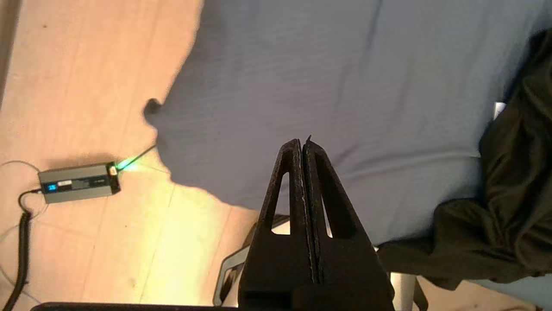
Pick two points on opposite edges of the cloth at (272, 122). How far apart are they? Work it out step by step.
True span: about 41.2 cm
Edges: (148, 122), (489, 122)
Apparent span = 489 - 148 = 341 px
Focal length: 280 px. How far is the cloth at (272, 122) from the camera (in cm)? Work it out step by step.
Distance = focal length * true span / apparent span = 280 * 41.2 / 341 = 33.8 cm
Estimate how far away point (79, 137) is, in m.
0.962
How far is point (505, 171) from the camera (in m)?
0.314
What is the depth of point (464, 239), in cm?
34.0
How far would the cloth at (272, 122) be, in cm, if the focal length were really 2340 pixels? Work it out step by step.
Distance = focal length * true span / apparent span = 2340 * 41.2 / 341 = 282.7 cm
